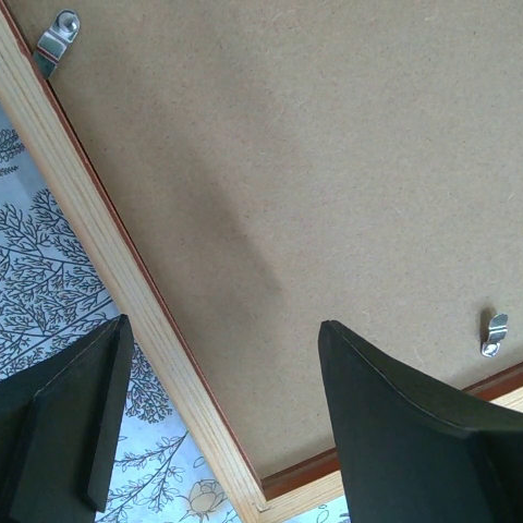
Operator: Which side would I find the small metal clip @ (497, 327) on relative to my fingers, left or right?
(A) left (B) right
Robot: (B) right
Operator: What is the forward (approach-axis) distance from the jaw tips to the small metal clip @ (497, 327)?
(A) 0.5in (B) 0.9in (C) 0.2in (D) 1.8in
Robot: (B) 0.9in
